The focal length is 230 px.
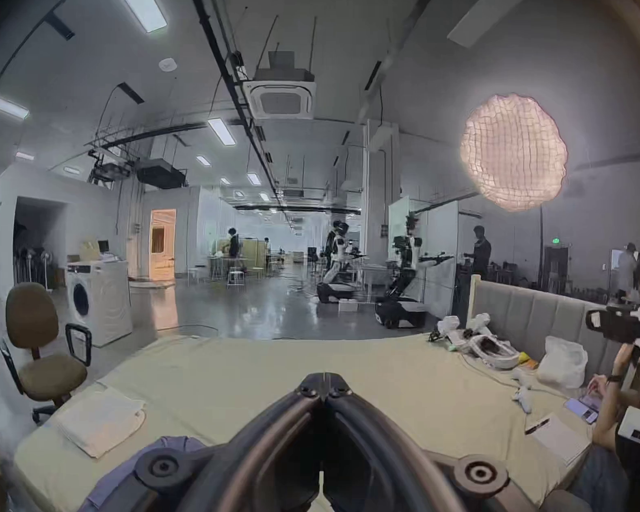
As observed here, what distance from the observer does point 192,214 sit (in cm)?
622.4

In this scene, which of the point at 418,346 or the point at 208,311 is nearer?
the point at 418,346

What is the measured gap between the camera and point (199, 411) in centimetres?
52.1

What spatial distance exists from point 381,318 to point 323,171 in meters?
6.872

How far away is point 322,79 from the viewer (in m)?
4.542

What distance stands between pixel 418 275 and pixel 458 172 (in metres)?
5.520

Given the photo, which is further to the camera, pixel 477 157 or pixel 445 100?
pixel 445 100

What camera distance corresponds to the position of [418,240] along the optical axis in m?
2.752

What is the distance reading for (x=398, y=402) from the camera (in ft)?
2.049

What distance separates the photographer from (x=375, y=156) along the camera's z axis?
20.668ft

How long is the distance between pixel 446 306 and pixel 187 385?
10.638 ft

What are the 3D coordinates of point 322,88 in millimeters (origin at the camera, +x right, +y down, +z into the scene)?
(34, -4253, 4864)

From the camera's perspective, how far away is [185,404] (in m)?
0.541

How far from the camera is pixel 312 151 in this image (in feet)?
25.972

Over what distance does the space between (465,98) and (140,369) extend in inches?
282.17

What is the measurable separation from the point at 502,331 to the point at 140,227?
8.452m

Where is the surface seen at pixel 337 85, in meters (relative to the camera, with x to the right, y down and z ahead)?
(0.395, -4.229, 4.706)

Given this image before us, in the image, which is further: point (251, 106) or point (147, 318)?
point (251, 106)

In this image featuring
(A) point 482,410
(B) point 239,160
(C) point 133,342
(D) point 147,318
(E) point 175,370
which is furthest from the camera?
(B) point 239,160

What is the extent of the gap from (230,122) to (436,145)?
21.000ft

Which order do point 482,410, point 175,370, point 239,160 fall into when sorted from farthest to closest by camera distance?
point 239,160
point 175,370
point 482,410

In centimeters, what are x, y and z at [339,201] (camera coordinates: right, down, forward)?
(67.6, -192.2, 789.8)

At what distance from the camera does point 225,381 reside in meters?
0.722
